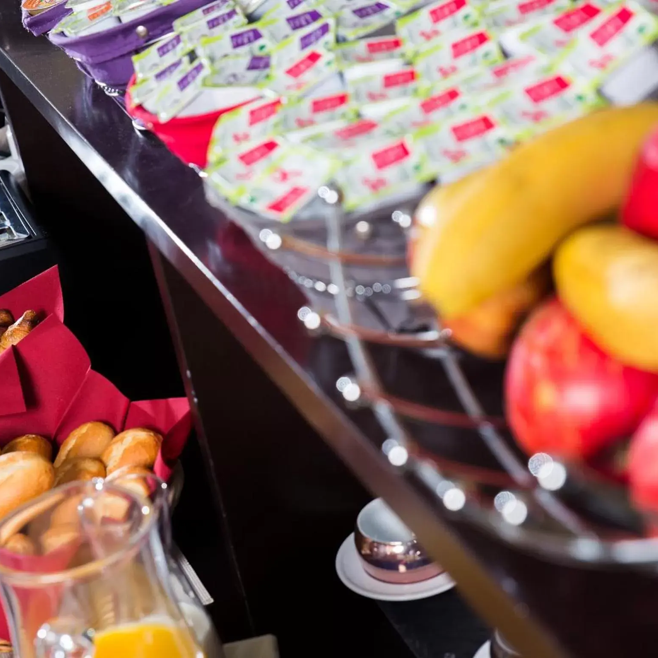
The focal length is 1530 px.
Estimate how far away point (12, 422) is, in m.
1.393
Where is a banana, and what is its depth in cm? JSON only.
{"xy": [526, 205], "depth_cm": 70.4}
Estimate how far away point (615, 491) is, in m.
0.652
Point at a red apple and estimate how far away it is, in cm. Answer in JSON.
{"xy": [571, 388], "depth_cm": 67.2}
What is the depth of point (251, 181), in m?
0.839
